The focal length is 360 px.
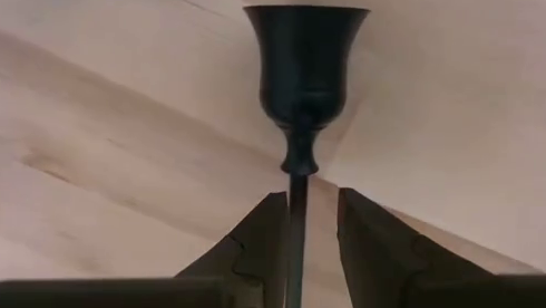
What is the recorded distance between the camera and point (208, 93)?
0.128 meters

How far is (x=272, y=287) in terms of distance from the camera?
0.063 metres

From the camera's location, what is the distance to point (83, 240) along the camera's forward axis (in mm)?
170

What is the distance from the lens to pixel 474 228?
0.129 m

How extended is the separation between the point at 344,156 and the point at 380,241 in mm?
57

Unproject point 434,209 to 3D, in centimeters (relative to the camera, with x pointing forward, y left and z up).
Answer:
(12.9, -5.8, -2.0)

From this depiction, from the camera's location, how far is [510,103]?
0.110m

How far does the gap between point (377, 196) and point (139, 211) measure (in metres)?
0.099

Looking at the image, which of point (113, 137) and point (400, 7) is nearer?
point (400, 7)

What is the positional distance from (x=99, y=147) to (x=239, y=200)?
0.199ft

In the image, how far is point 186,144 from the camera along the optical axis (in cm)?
13.9

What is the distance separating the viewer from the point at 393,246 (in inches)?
2.74

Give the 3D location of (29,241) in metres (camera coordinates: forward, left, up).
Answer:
(0.178, 0.118, -0.042)

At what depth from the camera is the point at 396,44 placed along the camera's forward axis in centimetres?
11.0

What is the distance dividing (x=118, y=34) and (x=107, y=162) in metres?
0.053

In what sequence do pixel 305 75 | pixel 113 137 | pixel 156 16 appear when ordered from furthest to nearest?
1. pixel 113 137
2. pixel 156 16
3. pixel 305 75

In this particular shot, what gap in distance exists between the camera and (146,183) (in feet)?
0.492

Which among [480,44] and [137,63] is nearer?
[480,44]

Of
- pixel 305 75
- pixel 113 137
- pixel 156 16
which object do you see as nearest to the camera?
pixel 305 75

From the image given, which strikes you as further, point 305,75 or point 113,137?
point 113,137

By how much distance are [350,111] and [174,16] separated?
0.067 meters

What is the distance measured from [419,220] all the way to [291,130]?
0.064 meters

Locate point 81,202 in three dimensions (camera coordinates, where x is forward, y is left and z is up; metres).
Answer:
(0.161, 0.084, -0.021)
